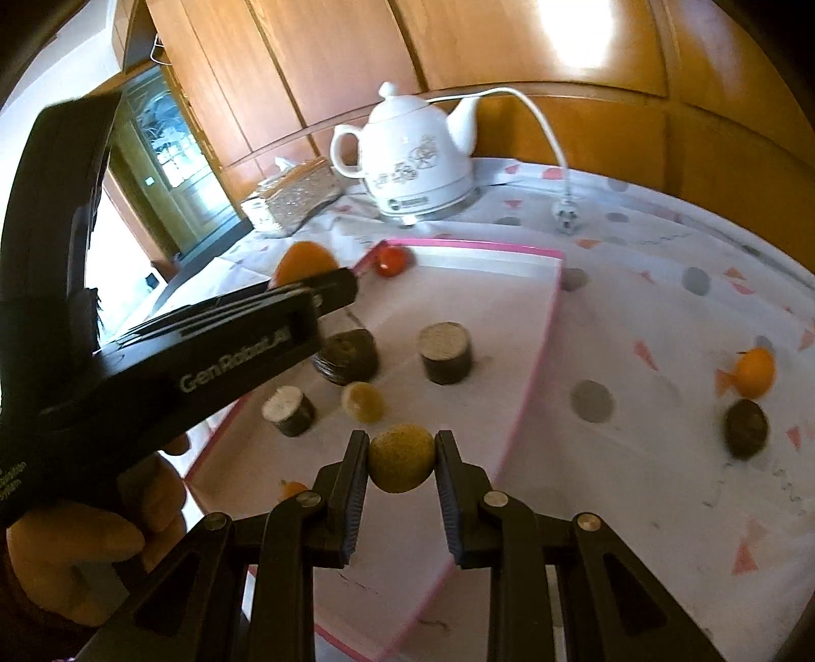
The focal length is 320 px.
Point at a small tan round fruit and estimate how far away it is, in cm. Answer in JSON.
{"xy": [400, 453], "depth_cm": 10.3}
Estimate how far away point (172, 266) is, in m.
1.887
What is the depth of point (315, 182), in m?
0.518
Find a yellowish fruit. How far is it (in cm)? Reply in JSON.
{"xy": [306, 258], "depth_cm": 14.2}
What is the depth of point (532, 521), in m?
0.065
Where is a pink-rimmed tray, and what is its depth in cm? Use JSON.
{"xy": [499, 291], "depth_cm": 25.1}
